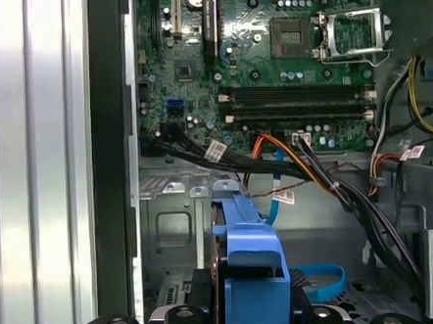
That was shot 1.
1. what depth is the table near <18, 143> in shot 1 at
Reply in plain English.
The camera is 16.1 in from the table near <18, 143> in shot 1.
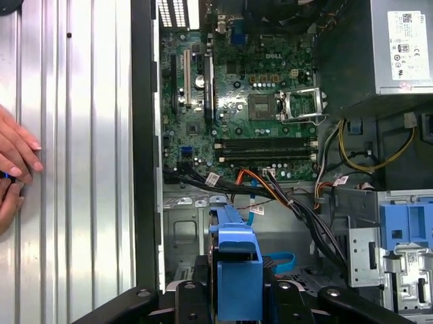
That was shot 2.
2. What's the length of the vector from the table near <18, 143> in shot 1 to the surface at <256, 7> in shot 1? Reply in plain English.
They're about 11.3 in apart.
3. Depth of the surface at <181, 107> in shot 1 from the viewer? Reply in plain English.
Looks like 15.4 in.
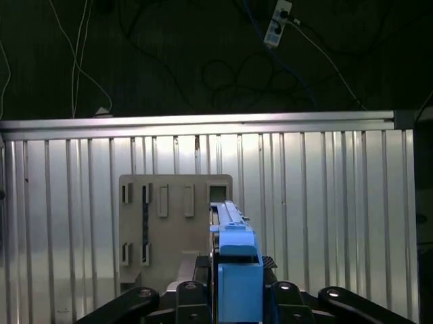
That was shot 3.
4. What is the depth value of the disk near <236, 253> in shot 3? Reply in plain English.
Roughly 4.9 in from the viewpoint.
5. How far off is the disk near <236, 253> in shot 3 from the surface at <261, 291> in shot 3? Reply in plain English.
Around 0.8 in.
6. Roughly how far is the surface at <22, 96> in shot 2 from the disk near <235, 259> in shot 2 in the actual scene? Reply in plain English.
~18.9 in
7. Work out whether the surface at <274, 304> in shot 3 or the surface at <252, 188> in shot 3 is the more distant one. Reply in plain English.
I think the surface at <252, 188> in shot 3.
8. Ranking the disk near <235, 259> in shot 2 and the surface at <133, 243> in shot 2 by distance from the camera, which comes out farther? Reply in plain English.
The surface at <133, 243> in shot 2.
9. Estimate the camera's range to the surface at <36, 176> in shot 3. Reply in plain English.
Close to 19.5 in.
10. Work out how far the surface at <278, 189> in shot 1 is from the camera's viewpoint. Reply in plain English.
Maybe 14.0 in.
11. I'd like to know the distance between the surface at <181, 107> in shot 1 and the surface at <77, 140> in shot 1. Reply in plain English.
roughly 4.6 in
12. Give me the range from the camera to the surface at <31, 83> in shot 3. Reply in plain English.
The surface at <31, 83> in shot 3 sits about 52.3 in away.
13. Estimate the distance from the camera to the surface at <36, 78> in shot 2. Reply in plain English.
It's 17.3 in away.
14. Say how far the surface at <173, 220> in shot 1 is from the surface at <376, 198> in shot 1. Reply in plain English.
approx 8.3 in
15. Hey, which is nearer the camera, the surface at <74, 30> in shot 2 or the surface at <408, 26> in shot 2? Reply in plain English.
The surface at <408, 26> in shot 2, by the look of it.
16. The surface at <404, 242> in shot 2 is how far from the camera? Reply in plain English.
Close to 10.7 in.
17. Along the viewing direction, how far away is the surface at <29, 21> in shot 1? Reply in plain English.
About 15.9 in from the camera.
